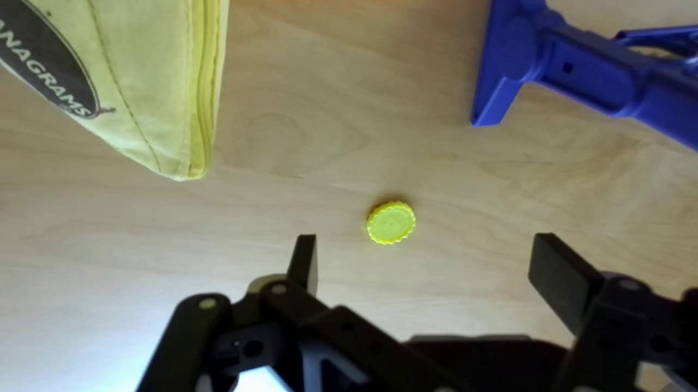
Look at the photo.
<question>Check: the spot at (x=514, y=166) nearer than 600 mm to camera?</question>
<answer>Yes.</answer>
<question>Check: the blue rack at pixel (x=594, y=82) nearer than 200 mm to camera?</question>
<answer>Yes.</answer>
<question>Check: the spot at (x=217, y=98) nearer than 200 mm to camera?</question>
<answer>Yes.</answer>
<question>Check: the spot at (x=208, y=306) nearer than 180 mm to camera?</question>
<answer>Yes.</answer>
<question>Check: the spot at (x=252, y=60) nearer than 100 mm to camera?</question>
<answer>No.</answer>
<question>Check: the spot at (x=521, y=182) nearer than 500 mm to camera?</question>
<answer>Yes.</answer>
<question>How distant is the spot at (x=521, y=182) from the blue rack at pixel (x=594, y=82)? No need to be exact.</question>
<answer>Approx. 125 mm.</answer>
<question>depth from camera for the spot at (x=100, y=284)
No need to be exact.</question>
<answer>Approx. 235 mm.</answer>
